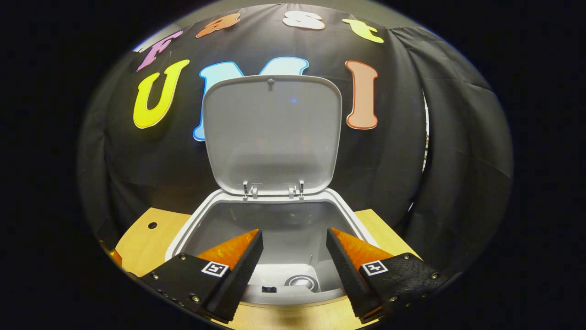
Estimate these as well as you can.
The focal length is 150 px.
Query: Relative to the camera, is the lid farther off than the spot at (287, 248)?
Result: No.
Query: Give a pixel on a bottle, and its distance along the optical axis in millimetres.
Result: Not in this picture.
